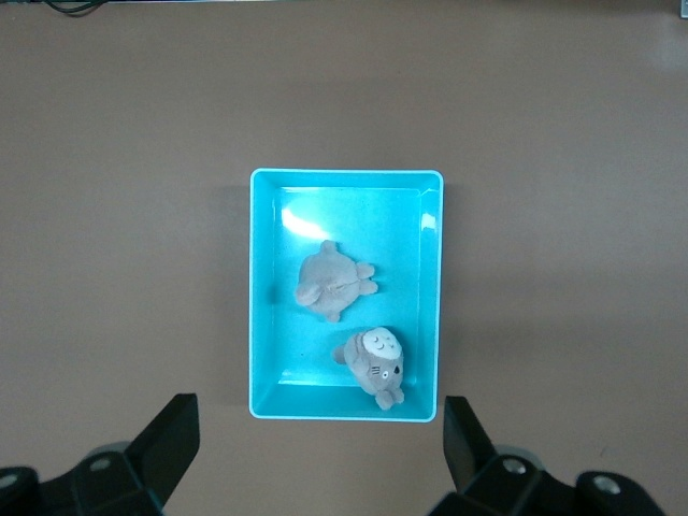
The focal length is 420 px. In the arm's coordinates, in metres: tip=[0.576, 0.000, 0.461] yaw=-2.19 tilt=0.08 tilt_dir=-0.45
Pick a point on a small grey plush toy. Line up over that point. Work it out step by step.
Small grey plush toy: at (371, 354)
Where the gripper would land: (344, 304)
Offset right in the picture ≈ 0.035 m
Offset up in the picture ≈ -0.066 m
Picture right, in the arm's axes = (cos(yaw), sin(yaw)) = (cos(-2.19), sin(-2.19)) = (-0.580, -0.814)
Picture up, in the arm's axes = (-sin(yaw), cos(yaw)) = (0.814, -0.580)
Move = offset right × picture right + offset up × picture up = 0.035 × (-0.580, -0.814) + (-0.066) × (0.814, -0.580) = (-0.074, 0.010) m
New position = tip + move = (0.576, 0.000) + (-0.074, 0.010) = (0.502, 0.010) m
Distance to move = √((-0.074)² + 0.010²) = 0.075 m
Lined up to begin with (within 0.02 m)? 0.075 ≥ 0.02, so no
